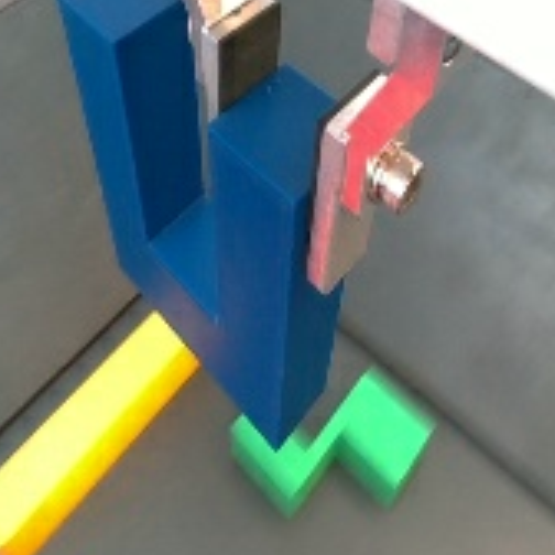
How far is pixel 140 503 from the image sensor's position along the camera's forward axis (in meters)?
0.379

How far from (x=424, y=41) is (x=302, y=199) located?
1.54 inches

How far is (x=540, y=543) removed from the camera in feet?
1.237

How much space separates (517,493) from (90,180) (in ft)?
1.308

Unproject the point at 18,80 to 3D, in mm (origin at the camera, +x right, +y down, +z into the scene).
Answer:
(-213, -121, 418)

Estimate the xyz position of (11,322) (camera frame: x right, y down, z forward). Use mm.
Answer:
(-216, 27, 406)

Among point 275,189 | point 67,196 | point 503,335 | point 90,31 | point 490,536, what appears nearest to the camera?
point 275,189

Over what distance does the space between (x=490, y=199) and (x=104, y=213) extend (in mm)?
327

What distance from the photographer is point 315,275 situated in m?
0.142

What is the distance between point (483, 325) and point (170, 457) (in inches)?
10.21

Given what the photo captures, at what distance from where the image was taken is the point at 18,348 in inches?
16.07

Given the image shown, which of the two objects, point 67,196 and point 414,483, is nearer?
point 414,483

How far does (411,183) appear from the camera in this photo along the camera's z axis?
0.114m

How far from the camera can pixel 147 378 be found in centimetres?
39.3

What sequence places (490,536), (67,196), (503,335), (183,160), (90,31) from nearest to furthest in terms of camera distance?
(90,31), (183,160), (490,536), (503,335), (67,196)

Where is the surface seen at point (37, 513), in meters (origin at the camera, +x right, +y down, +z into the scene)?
(-0.166, 0.122, 0.342)

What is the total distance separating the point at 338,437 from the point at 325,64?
0.291 metres

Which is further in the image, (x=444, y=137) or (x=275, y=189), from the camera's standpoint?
(x=444, y=137)

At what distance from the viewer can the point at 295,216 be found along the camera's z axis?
0.131 m

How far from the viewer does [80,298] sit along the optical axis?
44.2 cm

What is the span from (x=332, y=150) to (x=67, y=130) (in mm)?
383

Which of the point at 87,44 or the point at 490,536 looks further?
the point at 490,536

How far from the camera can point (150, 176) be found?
0.192m
